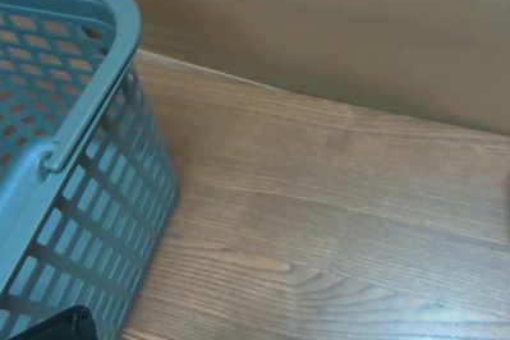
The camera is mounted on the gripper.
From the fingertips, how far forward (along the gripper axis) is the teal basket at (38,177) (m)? 0.182
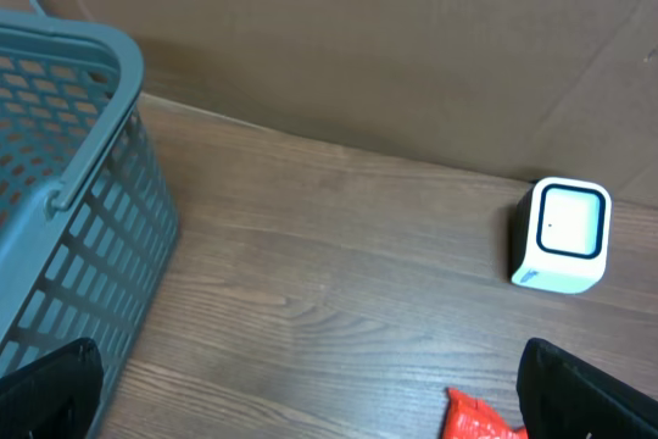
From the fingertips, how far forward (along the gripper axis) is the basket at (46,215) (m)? 0.172
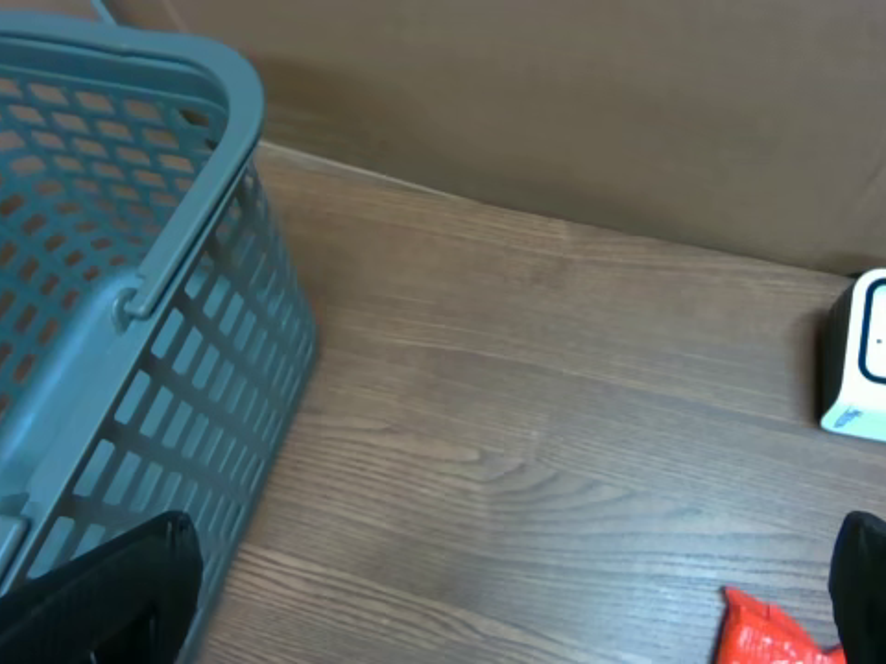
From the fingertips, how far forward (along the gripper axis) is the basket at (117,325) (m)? 0.171
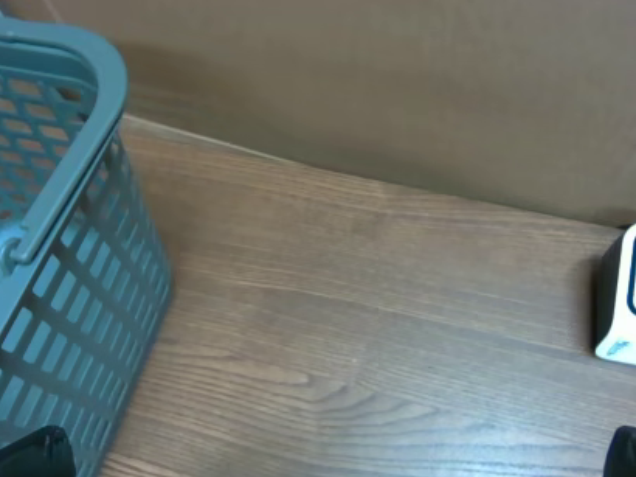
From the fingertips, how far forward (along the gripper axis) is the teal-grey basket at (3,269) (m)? 0.178
